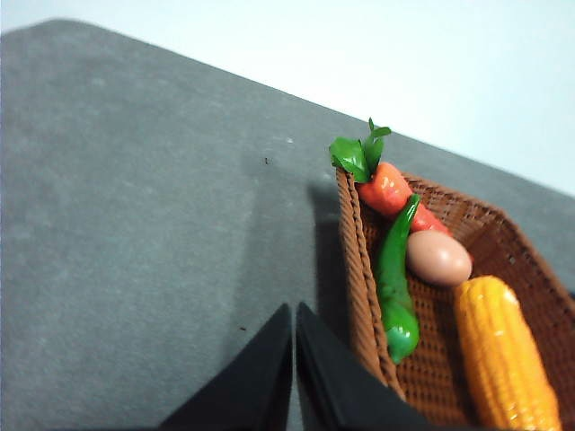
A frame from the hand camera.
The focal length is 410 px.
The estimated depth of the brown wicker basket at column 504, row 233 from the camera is 414 millimetres.
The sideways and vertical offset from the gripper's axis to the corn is 131 millimetres right and 100 millimetres down.
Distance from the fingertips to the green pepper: 189 millimetres.
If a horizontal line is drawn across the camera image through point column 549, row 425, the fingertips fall above it.
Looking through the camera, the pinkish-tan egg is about 344 millimetres away.
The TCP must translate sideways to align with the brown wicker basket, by 211 millimetres right.
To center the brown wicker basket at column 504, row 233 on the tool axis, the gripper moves 211 millimetres right and 91 millimetres down.
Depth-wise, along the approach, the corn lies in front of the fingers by 104 millimetres.
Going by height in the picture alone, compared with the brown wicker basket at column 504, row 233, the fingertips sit lower.
